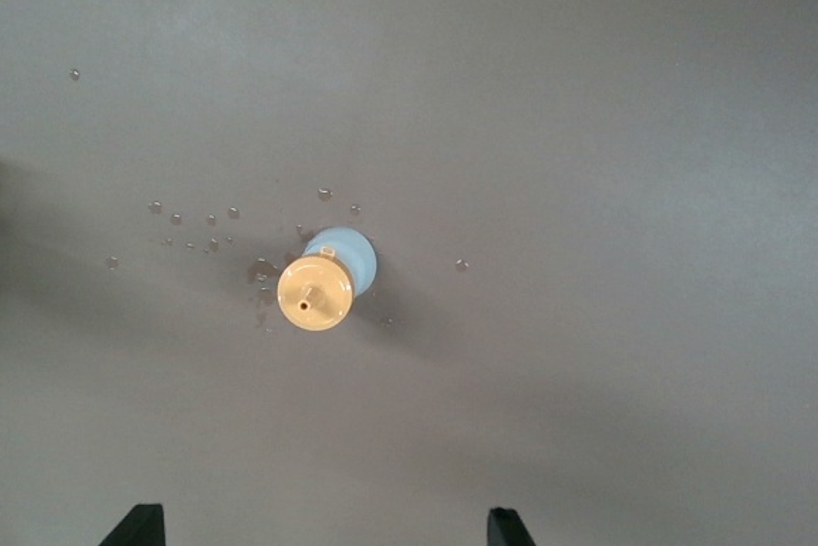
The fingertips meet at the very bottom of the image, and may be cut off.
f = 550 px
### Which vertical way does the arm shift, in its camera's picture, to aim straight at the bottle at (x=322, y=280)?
Up

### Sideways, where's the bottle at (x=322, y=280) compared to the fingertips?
1.7 cm to the left

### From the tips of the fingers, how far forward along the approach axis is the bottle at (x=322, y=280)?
Around 22.5 cm

